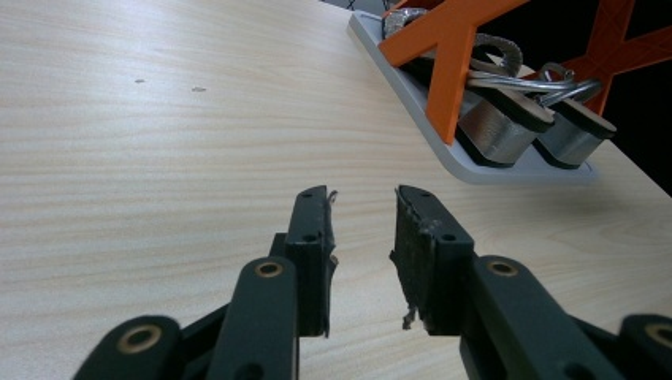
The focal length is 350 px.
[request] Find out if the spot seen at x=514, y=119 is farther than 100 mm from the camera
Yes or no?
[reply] Yes.
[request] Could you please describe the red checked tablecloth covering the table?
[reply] No tablecloth; it's a bare, pale wood-grain surface.
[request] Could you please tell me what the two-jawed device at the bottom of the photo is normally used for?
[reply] Gripping and picking up objects
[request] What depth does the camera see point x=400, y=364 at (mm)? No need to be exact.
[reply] 156 mm.
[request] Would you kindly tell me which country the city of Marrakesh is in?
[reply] Morocco
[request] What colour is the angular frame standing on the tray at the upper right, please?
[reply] The frame is orange.
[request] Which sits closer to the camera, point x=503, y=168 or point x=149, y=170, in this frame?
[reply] Point x=149, y=170.
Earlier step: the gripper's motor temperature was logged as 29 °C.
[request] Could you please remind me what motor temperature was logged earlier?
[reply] The logged motor temperature was 29 °C.
